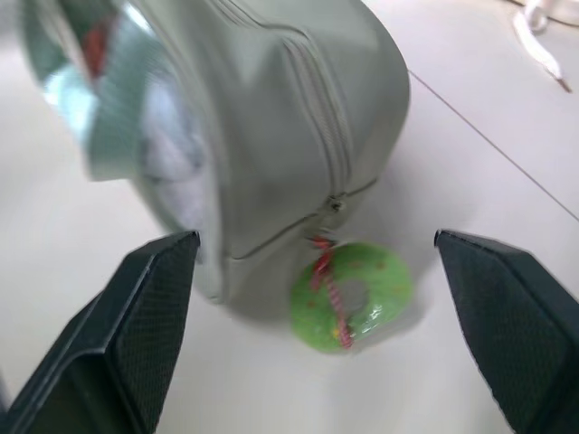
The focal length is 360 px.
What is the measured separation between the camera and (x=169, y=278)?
77mm

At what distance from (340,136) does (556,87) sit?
346 mm

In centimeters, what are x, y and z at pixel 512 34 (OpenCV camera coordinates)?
(25.1, -20.2, 39.2)

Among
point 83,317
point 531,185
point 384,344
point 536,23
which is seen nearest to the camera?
point 83,317

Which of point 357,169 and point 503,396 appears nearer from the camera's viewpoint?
point 503,396

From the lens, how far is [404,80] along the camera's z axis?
15.8cm

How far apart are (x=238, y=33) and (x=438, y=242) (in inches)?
3.79

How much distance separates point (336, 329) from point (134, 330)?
155mm

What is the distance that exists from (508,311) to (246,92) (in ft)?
0.318

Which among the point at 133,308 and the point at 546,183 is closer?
the point at 133,308

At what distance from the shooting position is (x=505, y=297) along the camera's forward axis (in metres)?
0.071

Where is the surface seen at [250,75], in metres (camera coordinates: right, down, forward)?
(-0.012, -0.048, 0.120)

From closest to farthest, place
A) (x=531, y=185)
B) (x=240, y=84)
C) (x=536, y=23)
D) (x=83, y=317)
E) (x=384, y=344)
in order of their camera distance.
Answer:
1. (x=83, y=317)
2. (x=240, y=84)
3. (x=384, y=344)
4. (x=531, y=185)
5. (x=536, y=23)

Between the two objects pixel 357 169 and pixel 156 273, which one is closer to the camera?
pixel 156 273

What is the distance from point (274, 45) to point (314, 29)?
0.023 metres

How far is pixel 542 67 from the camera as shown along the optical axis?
1.208 feet

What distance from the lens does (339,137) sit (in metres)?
0.139

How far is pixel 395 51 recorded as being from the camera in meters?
0.156

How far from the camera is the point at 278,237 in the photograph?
15.8 cm

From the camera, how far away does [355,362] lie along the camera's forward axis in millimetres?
199

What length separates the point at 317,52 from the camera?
0.131 meters

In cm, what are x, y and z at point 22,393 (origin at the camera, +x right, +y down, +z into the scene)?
(-4.0, 2.7, 5.4)

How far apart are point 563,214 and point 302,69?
0.862ft
